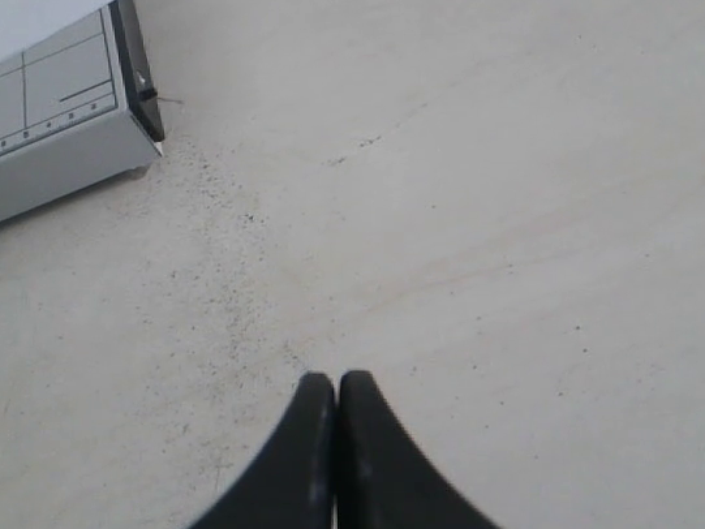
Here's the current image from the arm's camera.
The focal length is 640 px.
**How much larger is the depth of point (216, 151) than that of point (624, 216)? A rough figure will do.**
Around 6 cm.

**the depth at point (164, 164)? A rough figure will do.**
Around 29 cm.

**From the camera, how far is point (680, 123)? A rough figure will do.**
Around 24 cm.

**For this image, determine the depth of point (59, 383). A rough figure will do.**
Around 24 cm.

